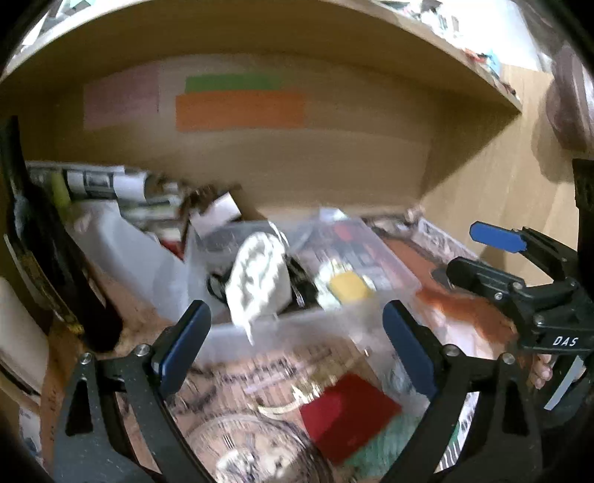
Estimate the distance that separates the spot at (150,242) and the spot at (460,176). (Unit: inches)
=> My estimate is 21.9 inches.
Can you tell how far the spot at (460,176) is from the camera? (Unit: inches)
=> The depth is 14.8 inches.
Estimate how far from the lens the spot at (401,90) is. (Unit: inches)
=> That's 13.6 inches.
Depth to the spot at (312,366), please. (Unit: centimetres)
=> 21.8 centimetres.
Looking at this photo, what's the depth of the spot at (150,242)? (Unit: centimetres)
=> It's roughly 24.6 centimetres from the lens.
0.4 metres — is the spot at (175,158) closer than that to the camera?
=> yep
